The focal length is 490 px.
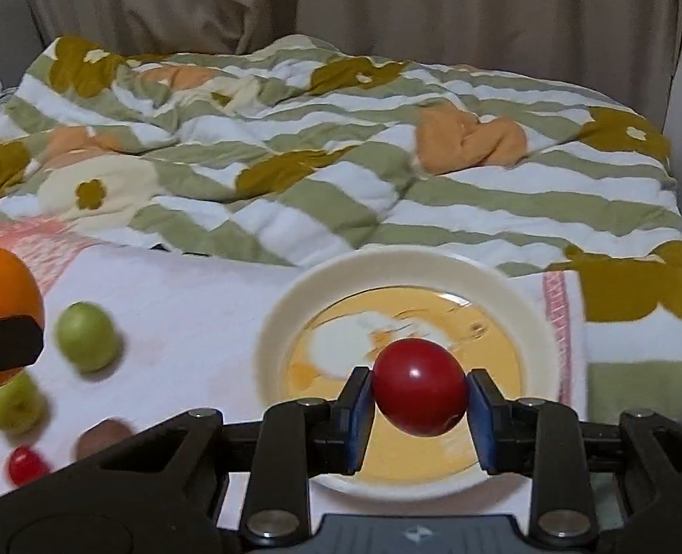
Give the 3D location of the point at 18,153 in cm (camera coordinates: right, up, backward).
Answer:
(-77.9, 27.7, -97.3)

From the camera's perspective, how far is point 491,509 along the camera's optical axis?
254mm

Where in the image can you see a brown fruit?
(104,435)

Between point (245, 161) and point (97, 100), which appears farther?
point (97, 100)

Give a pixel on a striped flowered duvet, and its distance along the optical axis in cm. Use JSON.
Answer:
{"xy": [344, 166], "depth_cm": 78.0}

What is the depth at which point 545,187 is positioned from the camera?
774 millimetres

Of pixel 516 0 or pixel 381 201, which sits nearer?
pixel 381 201

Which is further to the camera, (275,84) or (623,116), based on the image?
(275,84)

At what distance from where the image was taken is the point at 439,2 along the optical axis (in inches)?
47.77

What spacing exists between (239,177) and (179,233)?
15.3 centimetres

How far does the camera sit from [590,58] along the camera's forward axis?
1.193 meters

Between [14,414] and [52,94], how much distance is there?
3.637 ft

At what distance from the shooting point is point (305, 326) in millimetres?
361

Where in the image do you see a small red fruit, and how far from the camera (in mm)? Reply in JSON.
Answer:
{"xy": [420, 387], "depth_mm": 126}

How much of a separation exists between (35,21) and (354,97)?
4.409 feet

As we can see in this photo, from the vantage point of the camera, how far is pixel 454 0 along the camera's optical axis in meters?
1.188

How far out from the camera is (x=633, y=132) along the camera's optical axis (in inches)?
35.06

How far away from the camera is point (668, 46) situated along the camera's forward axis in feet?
3.140

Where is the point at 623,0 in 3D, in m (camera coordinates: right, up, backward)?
(0.727, 0.746, -1.019)

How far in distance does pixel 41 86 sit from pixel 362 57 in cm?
88.0
